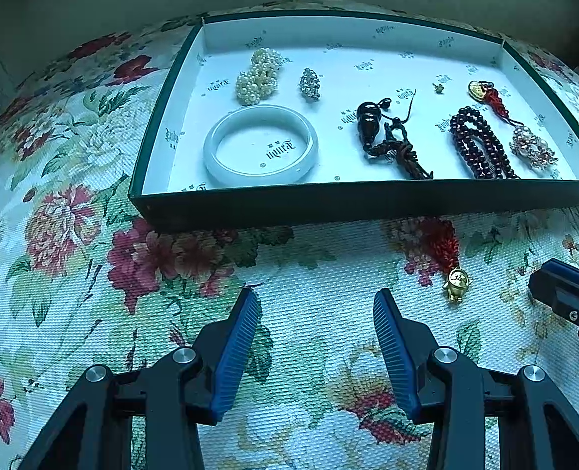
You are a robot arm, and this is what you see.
lens-to-spot at (512, 361) distance	12 cm.
estimated depth of the spot at (231, 443)	11 cm.
deeper of the spot at (260, 279) and the spot at (531, 106)	The spot at (531, 106).
the spot at (271, 20) camera depth	23 cm.
range to the spot at (437, 394)	6 cm.
range the spot at (512, 361) to the spot at (531, 106)	25 cm.
real distance the spot at (271, 20) to the spot at (164, 448)	30 cm.
the spot at (260, 279) → the spot at (437, 394) length	10 cm.
